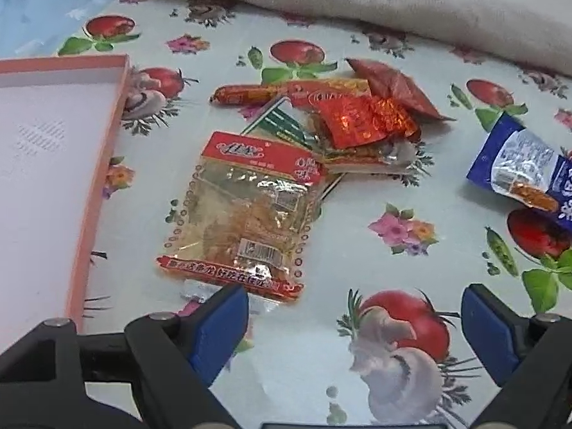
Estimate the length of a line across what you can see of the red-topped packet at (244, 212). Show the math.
Actual size: about 10.1 cm
Endpoints: (183, 198), (310, 227)
Apparent size = sqrt((310 - 183)^2 + (227 - 198)^2) = 130 px
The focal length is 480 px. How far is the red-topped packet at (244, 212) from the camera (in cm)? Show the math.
Distance = focal length * actual size / apparent size = 480 * 10.1 / 130 = 37.3 cm
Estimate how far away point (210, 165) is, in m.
0.38
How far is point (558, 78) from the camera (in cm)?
73.1
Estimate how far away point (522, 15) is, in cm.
69.1
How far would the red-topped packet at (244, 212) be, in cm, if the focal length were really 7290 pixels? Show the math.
Distance = focal length * actual size / apparent size = 7290 * 10.1 / 130 = 566.4 cm
